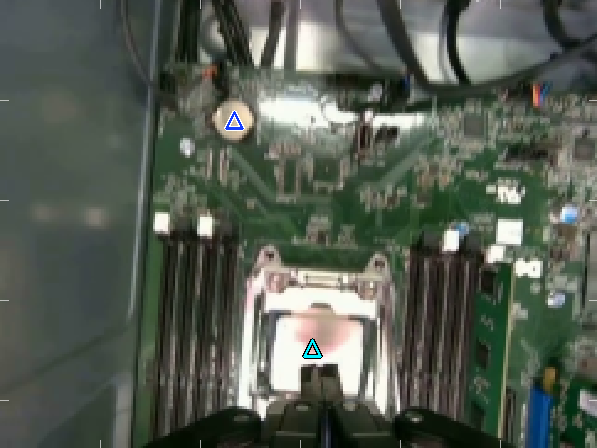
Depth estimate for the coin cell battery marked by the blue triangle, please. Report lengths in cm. 18.5 cm
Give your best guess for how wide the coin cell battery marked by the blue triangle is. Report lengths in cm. 2.2 cm
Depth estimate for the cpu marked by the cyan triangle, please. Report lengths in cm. 18.2 cm
